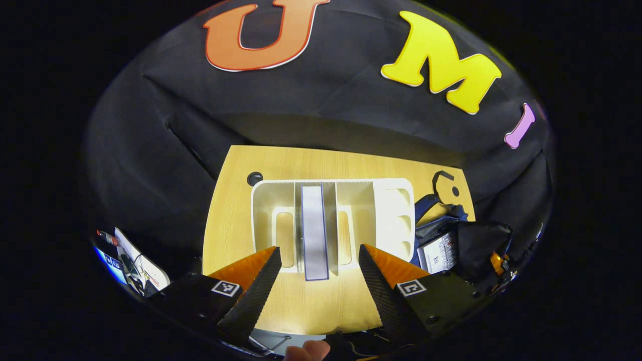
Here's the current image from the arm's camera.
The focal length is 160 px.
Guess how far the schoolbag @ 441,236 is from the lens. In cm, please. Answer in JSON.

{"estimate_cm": 38.8}

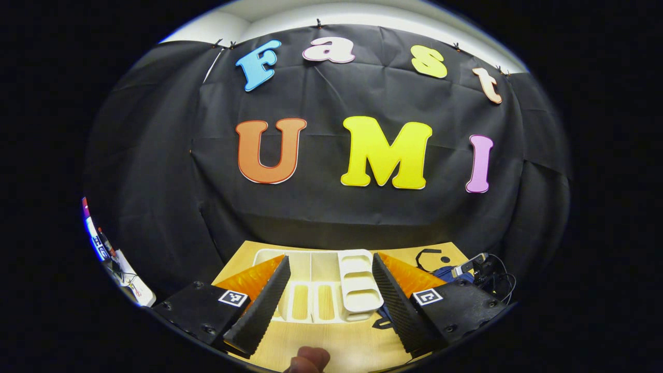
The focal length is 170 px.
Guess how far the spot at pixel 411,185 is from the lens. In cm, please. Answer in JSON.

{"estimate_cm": 55.1}

